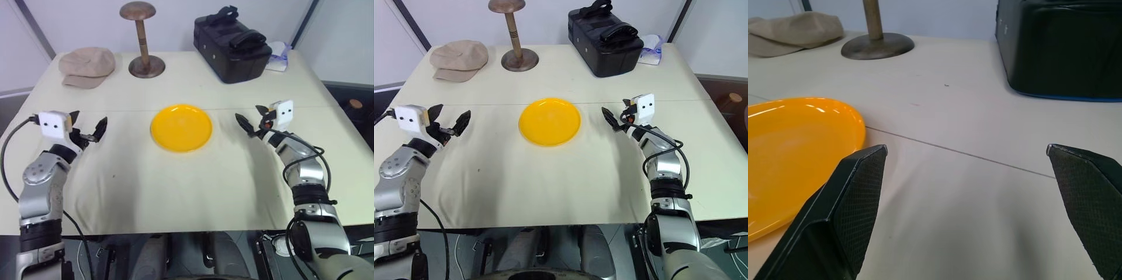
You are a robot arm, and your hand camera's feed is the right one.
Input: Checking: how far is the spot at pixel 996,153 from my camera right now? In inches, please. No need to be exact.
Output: Roughly 9 in.
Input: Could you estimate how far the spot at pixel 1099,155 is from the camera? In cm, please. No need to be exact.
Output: Looks like 8 cm.
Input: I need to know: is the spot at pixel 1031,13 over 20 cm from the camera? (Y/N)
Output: Y
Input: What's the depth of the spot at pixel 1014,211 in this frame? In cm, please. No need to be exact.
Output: About 16 cm.
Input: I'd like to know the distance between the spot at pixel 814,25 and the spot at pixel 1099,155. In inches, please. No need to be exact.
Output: Looks like 26 in.
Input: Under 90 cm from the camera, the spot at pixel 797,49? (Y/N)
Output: Y
